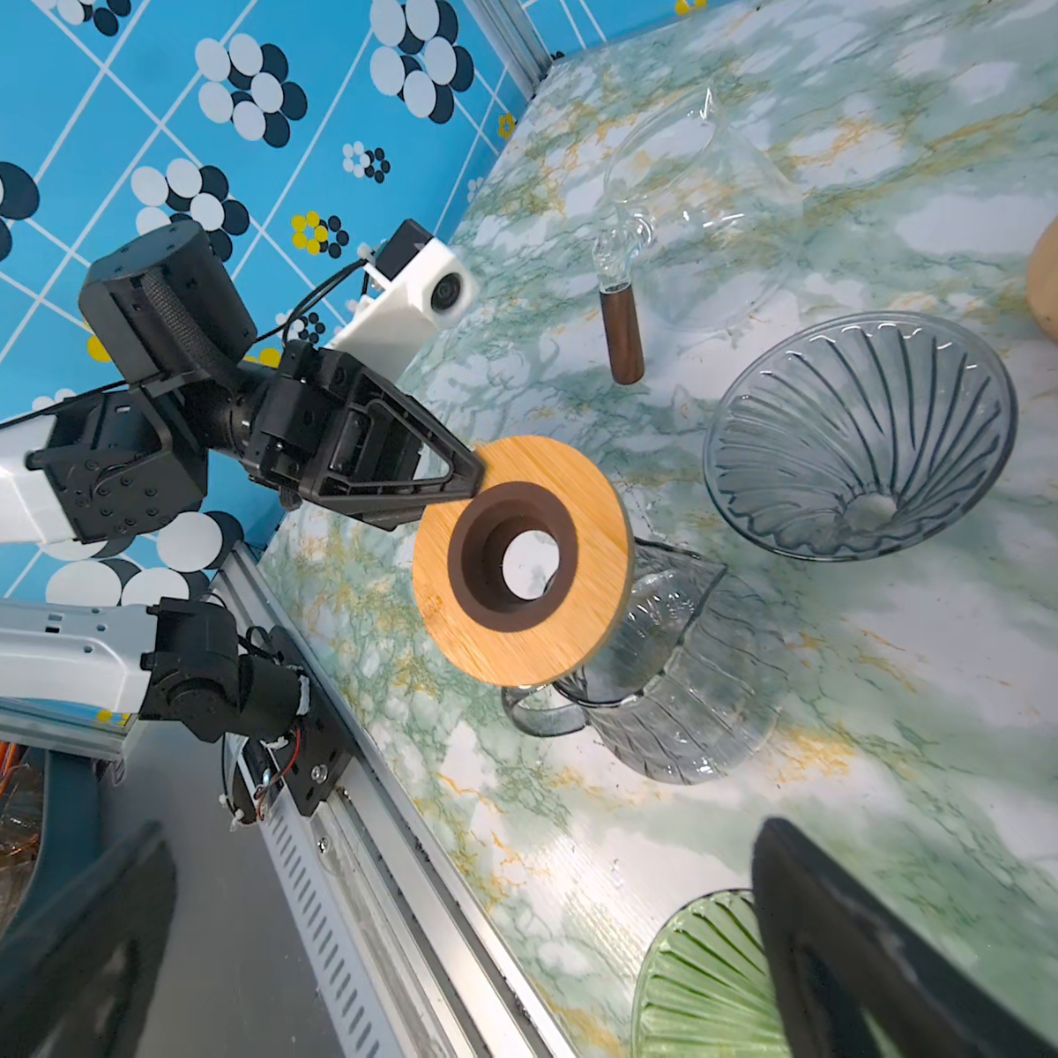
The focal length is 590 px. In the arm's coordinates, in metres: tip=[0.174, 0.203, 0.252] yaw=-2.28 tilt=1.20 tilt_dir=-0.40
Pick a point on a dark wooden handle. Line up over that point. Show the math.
Dark wooden handle: at (626, 332)
Where the gripper would land: (817, 921)
Gap right in the image ≈ 0.001 m
Gap up in the image ≈ 0.297 m
Image right, in the arm's axes = (cos(yaw), sin(yaw)) = (cos(-2.28), sin(-2.28)) = (-0.651, -0.759)
Image up, in the arm's axes = (-sin(yaw), cos(yaw)) = (0.759, -0.651)
Move = gap right × image right + gap up × image up = 0.001 × (-0.651, -0.759) + 0.297 × (0.759, -0.651) = (0.225, -0.194) m
Target = tip + move = (0.174, 0.203) + (0.225, -0.194) = (0.399, 0.009) m
Distance to move = √(0.225² + (-0.194)²) = 0.297 m
Lined up already (within 0.02 m)? 0.297 ≥ 0.02, so no
